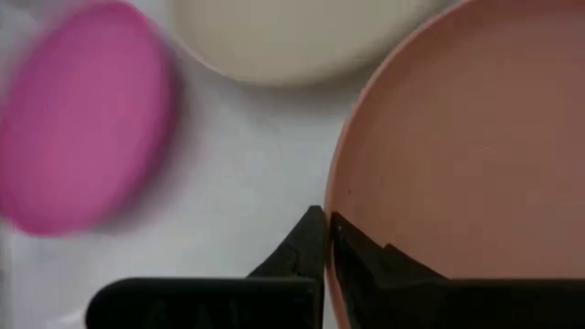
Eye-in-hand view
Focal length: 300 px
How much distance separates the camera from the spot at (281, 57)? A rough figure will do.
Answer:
Approx. 8 inches.
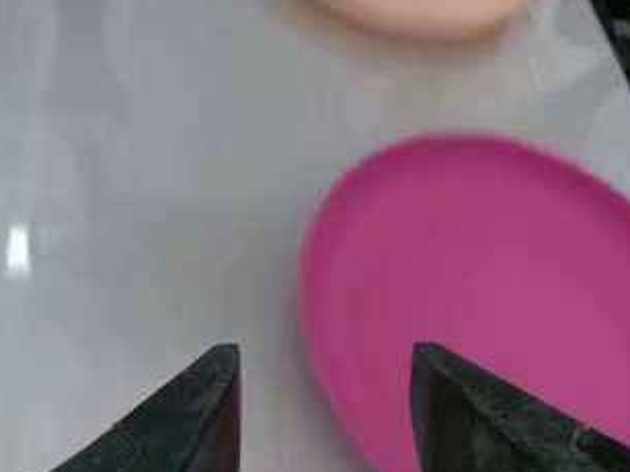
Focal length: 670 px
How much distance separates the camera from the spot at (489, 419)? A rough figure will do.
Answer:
Approx. 3 inches.
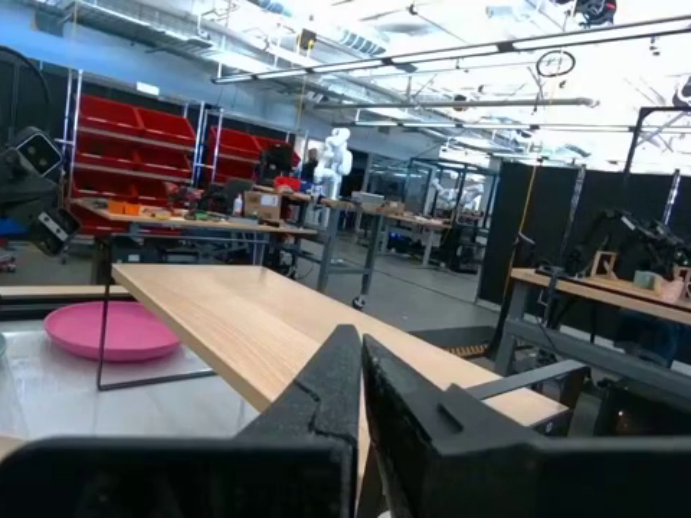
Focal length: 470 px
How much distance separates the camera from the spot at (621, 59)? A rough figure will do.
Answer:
Approx. 156 inches.
